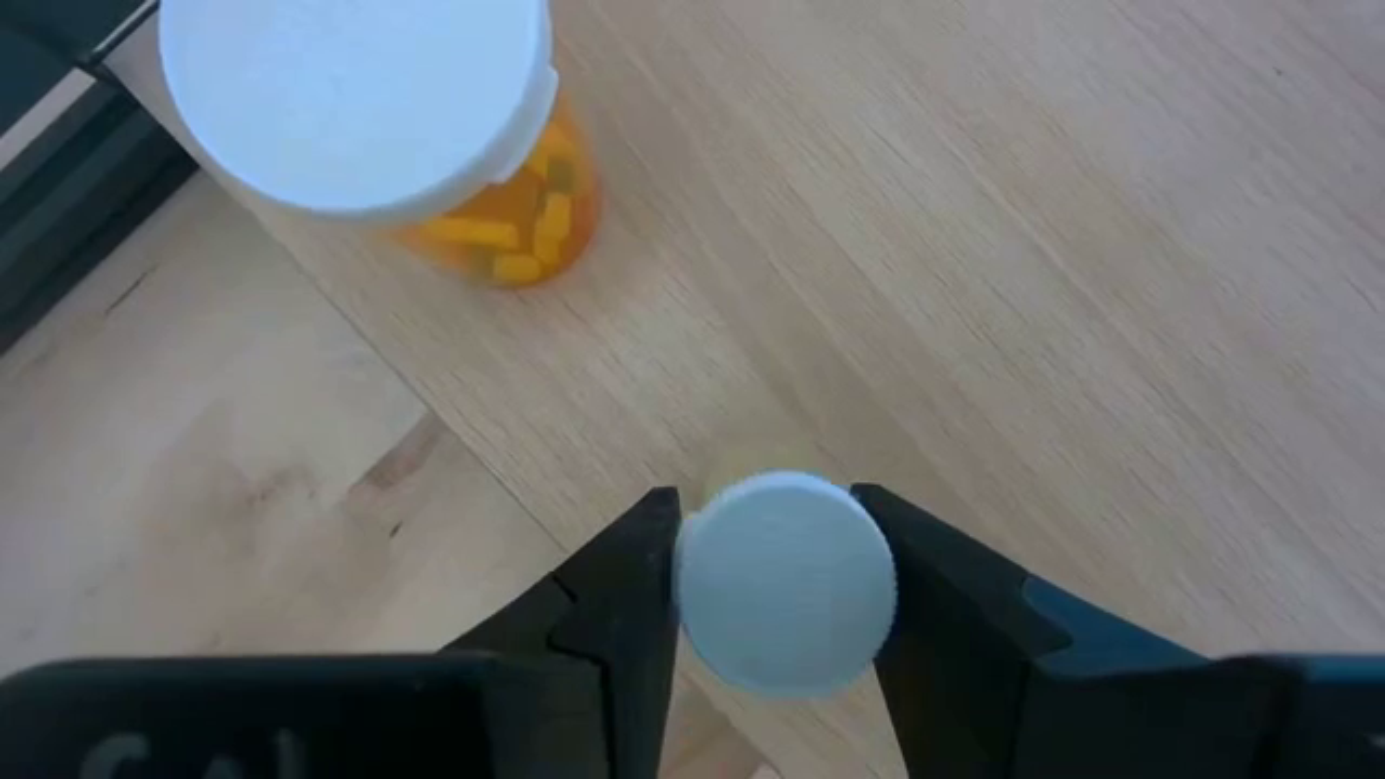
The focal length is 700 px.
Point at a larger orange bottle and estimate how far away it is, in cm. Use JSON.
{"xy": [466, 152], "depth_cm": 7.9}
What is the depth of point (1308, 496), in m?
0.135
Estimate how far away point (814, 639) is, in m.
0.082
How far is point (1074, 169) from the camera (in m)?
0.137
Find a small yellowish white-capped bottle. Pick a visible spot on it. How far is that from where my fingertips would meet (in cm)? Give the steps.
Where the fingertips would meet: pixel (763, 519), depth ≈ 11.0 cm
Small yellowish white-capped bottle: pixel (784, 585), depth ≈ 8.2 cm
Ahead = object depth - fingertip depth = 8.2 - 11.0 = -2.8 cm
Right of the fingertips ≈ 0.0 cm
Down from the fingertips ≈ 0.3 cm
Distance = sqrt(ahead^2 + right^2 + down^2) = sqrt((-2.8)^2 + 0.0^2 + 0.3^2) = 2.8 cm
